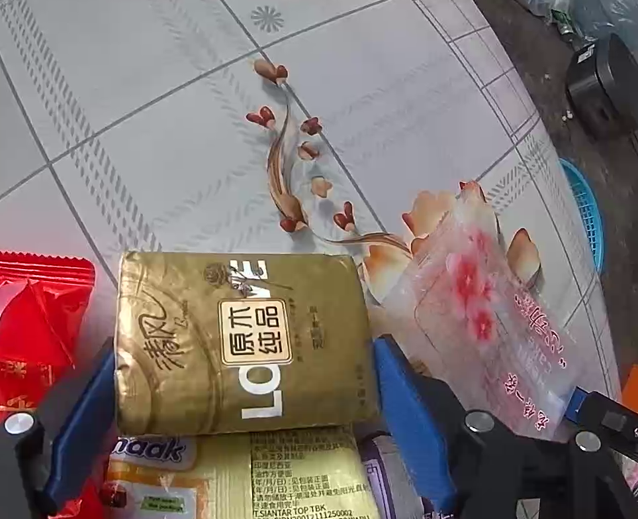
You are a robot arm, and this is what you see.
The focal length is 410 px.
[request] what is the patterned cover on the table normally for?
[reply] It's a tablecloth, used to protect and decorate a table.
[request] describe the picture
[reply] A gripper with blue pads is around a gold packet above a pale, flower-patterned tablecloth, with a red wrapper, a yellowish snack packet and a clear plastic wrapper with pink flowers nearby.
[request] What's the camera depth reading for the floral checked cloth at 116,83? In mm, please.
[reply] 131
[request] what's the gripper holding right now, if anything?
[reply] It has a gold packet with Chinese writing between its blue-padded jaws.
